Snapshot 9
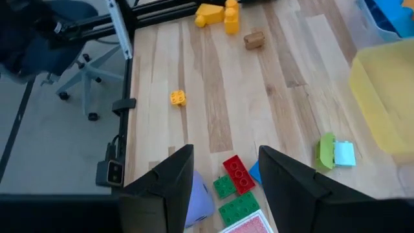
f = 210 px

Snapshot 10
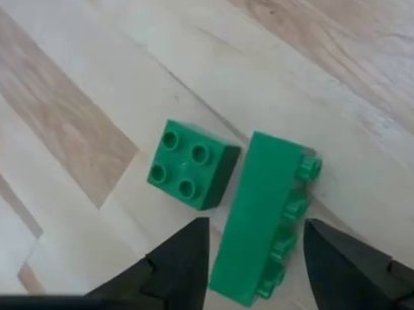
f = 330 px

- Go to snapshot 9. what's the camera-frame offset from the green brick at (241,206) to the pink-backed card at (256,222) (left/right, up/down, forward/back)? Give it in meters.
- Right 0.021 meters, then down 0.020 meters, then back 0.014 meters
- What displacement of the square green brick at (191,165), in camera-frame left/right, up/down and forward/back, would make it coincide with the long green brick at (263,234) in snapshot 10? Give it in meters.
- Right 0.029 meters, then down 0.026 meters, then back 0.024 meters
